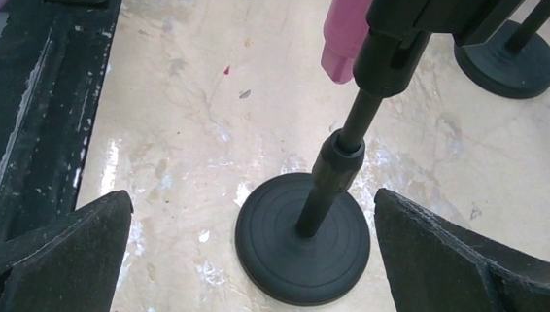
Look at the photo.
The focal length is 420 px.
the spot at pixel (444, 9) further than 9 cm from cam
yep
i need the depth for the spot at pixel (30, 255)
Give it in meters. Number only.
0.084
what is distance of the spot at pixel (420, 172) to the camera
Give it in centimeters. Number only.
39.8
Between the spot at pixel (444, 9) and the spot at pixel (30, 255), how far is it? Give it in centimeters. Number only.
11.7
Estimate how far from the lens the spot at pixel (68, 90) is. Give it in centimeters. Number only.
39.4
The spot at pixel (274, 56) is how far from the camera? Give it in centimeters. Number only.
44.9
